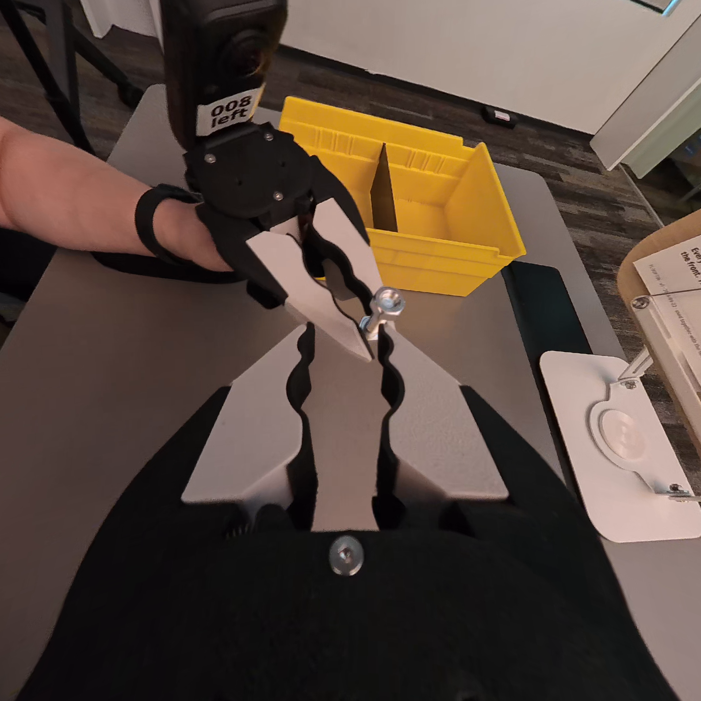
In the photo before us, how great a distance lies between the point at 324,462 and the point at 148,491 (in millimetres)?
237

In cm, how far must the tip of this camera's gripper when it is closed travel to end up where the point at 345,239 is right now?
6.9

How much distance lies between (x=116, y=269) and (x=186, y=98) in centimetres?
26.2

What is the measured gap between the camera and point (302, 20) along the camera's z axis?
1.939 m

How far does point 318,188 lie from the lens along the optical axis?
192 mm

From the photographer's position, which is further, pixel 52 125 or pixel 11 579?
pixel 52 125

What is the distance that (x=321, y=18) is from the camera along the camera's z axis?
1931 millimetres

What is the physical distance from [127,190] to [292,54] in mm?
2716

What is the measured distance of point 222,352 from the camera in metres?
0.313

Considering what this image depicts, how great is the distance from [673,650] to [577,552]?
435 mm

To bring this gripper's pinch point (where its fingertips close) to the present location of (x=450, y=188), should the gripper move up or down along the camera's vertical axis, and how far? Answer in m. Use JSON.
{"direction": "up", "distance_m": 0.247}

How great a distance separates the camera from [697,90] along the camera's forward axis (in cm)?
209.7

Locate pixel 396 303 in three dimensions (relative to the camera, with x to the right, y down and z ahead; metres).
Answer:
(0.025, -0.025, 0.157)

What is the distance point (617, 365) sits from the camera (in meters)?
0.428

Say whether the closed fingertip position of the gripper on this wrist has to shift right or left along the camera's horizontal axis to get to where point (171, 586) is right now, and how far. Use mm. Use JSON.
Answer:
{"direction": "left", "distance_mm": 27}

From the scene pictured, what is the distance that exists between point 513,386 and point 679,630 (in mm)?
274

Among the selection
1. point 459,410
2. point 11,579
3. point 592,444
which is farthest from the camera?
point 592,444

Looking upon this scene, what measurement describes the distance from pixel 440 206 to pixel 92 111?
190.9 centimetres

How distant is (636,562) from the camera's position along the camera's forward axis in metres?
0.313

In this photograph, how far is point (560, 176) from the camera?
88.99 inches

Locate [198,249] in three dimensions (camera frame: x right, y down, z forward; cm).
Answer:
(-11.9, -7.9, 23.0)

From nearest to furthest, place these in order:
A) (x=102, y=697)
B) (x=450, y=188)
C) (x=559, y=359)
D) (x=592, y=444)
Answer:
1. (x=102, y=697)
2. (x=592, y=444)
3. (x=559, y=359)
4. (x=450, y=188)

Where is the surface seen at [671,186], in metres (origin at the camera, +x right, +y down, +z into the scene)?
(2.848, -1.454, 2.611)

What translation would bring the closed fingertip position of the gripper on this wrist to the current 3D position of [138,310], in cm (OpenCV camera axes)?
(-22.4, -2.9, 15.9)

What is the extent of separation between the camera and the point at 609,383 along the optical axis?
403 millimetres

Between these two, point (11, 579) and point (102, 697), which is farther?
point (11, 579)
